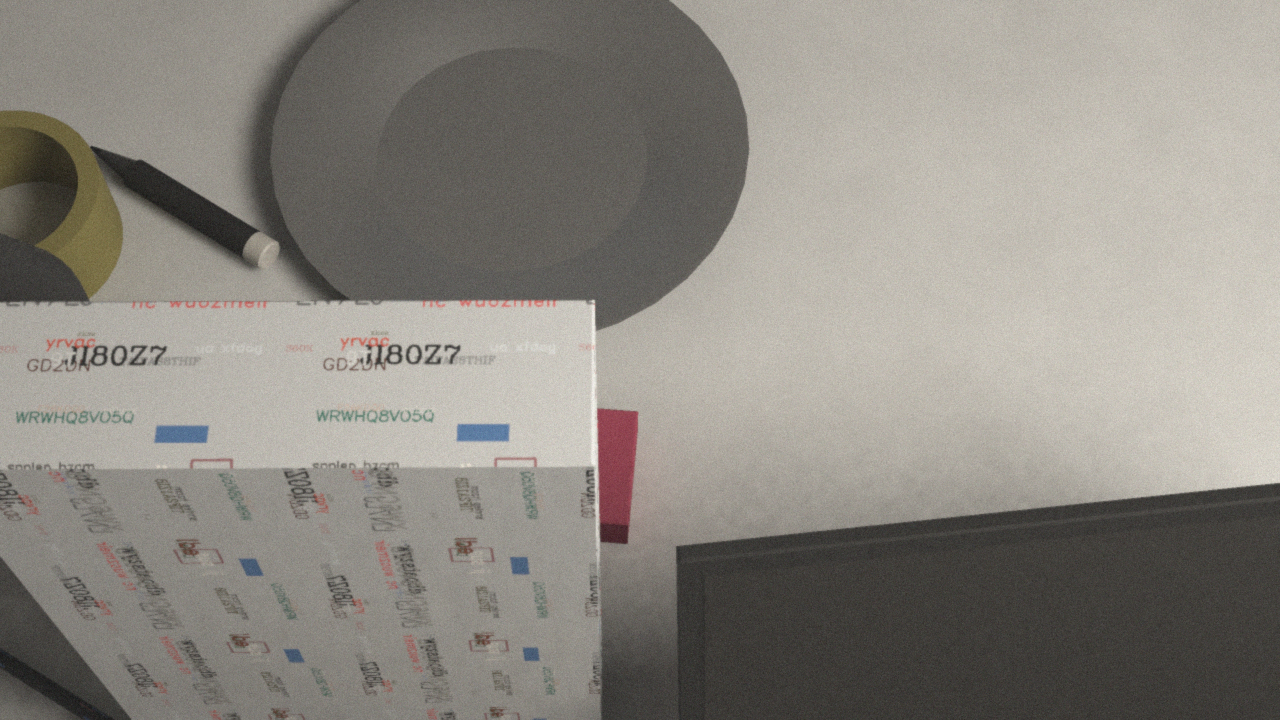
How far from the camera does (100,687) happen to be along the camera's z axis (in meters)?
0.787

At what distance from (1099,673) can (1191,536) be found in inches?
3.15

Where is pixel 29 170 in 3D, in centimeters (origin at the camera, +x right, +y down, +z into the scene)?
(-31.1, -9.6, 90.5)

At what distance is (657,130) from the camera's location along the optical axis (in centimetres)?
92.6

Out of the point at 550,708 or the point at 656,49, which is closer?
the point at 550,708

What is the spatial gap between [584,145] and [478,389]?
1.405ft

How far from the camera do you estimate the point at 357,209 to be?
89.7 cm

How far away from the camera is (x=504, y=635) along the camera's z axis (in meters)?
0.625

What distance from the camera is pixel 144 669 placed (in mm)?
653

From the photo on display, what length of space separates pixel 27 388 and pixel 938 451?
0.464 meters

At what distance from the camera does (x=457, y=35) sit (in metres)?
0.952

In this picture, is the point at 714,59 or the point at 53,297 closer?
the point at 53,297

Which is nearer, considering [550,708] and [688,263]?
[550,708]

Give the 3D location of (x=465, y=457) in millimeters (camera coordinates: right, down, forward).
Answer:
(-49, 28, 503)

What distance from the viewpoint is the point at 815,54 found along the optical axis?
37.75 inches

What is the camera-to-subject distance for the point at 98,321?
0.522 m

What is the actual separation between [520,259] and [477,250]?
2.2cm
